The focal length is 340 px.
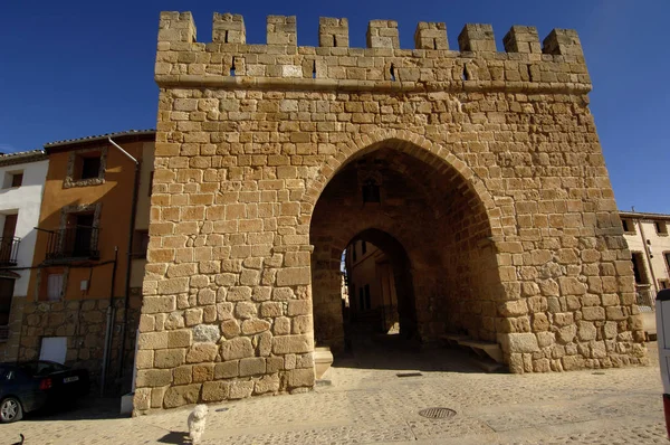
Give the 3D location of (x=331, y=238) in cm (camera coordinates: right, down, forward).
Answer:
(-9, 37, 788)

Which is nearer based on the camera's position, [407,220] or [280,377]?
[280,377]

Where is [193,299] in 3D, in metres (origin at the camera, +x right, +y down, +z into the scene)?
(-1.96, 1.06, 4.78)

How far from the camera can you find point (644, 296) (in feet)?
54.9

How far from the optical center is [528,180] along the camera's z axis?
5859 mm

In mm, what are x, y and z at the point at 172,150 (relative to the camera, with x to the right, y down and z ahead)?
(-2524, -1119, 5352)

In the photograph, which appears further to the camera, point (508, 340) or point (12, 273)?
point (12, 273)

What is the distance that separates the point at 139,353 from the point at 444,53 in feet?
22.5

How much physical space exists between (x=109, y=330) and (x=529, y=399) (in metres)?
9.39

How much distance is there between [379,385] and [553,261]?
3.40m

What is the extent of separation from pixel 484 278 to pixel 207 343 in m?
4.56

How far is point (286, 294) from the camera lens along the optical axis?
490cm

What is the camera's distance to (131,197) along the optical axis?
9.75 metres

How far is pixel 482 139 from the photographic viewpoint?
5984 millimetres

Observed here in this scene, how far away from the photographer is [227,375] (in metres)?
4.57

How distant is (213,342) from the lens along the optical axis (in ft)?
15.3

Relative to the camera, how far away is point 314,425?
358 cm

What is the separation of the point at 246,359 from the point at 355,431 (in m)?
1.88

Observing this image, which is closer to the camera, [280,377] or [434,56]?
[280,377]

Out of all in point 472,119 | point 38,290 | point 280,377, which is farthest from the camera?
point 38,290

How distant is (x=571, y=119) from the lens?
626 centimetres

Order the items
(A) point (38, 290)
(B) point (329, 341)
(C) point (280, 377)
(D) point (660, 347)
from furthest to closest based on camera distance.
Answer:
(A) point (38, 290), (B) point (329, 341), (C) point (280, 377), (D) point (660, 347)

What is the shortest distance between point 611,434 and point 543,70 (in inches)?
233
